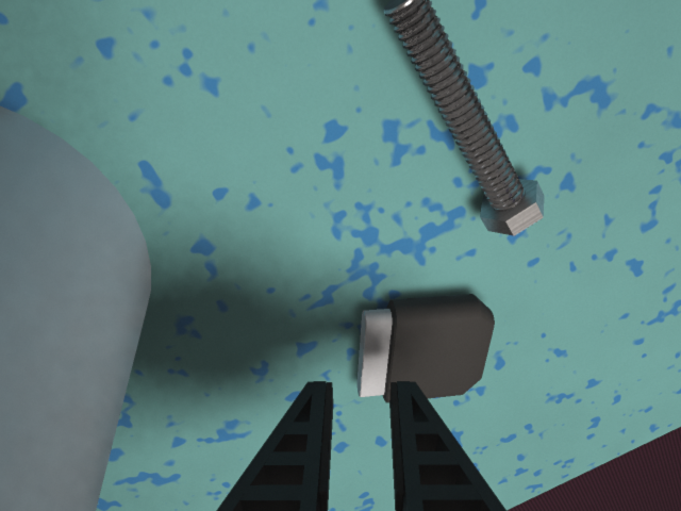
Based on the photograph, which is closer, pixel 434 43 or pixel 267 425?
pixel 434 43

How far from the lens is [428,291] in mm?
164

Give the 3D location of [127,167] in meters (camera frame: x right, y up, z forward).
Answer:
(-0.051, 0.021, 0.129)

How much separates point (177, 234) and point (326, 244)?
0.131 ft

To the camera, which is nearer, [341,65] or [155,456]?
[341,65]

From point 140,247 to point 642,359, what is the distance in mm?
183

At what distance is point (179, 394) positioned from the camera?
170mm

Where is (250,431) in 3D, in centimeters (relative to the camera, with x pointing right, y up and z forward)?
(-3.1, -6.1, 18.4)

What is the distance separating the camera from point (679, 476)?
1803mm

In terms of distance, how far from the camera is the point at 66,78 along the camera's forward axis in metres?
0.117

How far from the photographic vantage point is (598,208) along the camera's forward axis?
157 mm

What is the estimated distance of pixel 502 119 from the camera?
0.137 meters

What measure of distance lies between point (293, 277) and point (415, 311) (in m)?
0.038

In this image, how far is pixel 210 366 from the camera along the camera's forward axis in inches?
6.54

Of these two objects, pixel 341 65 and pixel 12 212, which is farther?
pixel 341 65

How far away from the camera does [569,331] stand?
0.184 metres
